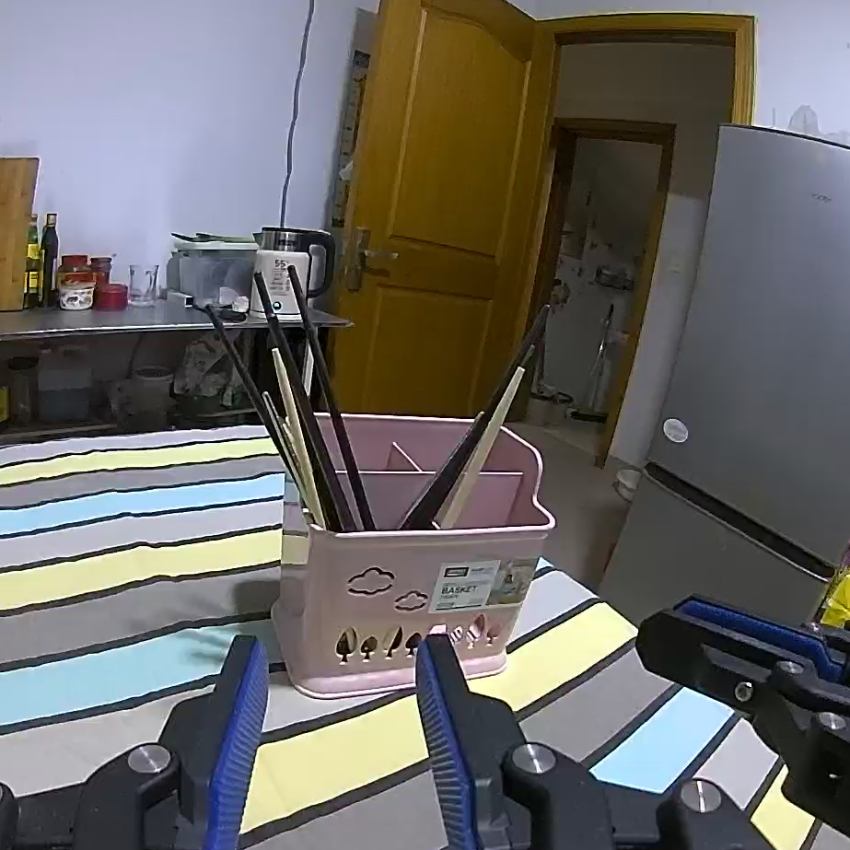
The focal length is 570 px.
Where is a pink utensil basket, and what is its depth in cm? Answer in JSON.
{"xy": [355, 610], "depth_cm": 30.2}
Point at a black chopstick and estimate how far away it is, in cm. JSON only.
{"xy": [355, 481], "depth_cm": 30.7}
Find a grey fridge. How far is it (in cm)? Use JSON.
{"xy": [785, 402], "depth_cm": 80.9}
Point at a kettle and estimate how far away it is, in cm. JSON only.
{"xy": [288, 249], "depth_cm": 132.5}
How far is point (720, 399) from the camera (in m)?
0.928
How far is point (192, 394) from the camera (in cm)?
164.3
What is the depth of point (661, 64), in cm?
200.7
